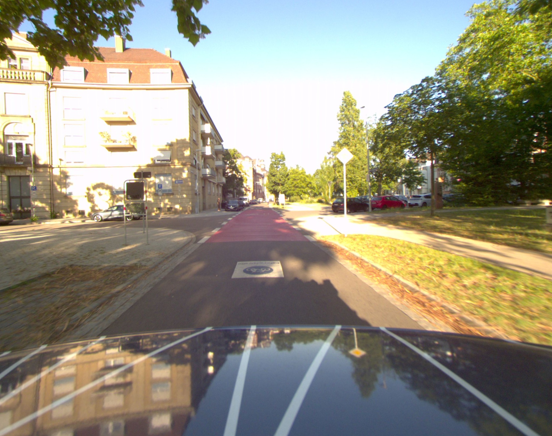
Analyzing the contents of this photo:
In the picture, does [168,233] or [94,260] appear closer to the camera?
[94,260]

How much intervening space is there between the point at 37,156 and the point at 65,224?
10522mm

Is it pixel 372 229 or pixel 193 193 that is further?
pixel 193 193

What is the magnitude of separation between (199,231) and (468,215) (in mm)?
13928

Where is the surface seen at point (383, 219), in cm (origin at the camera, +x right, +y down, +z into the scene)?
(592, 3, 1476)

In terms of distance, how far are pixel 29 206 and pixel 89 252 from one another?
24.9 metres

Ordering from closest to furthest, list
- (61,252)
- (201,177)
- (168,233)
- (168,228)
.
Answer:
(61,252)
(168,233)
(168,228)
(201,177)

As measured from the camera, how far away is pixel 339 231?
37.2ft

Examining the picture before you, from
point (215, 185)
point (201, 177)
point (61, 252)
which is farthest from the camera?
point (215, 185)

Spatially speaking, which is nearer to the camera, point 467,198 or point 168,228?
point 168,228

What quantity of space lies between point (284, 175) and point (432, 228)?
34.0 meters

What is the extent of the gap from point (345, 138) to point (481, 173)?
28.7m

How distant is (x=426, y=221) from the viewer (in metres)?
12.1

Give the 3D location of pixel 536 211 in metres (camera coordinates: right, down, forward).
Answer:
(13.29, -0.40, 14.25)

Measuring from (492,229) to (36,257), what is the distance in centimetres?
1447

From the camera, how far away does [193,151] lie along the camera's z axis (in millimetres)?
27540

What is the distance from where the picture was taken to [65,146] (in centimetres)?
2353

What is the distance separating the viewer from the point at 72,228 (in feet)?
53.0

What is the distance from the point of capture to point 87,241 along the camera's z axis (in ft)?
31.4

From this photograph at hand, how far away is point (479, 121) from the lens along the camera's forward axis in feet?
40.4

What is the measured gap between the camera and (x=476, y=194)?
20.2m

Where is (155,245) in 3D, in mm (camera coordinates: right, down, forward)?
(-4396, 999, 8767)

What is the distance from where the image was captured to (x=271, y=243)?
8845mm
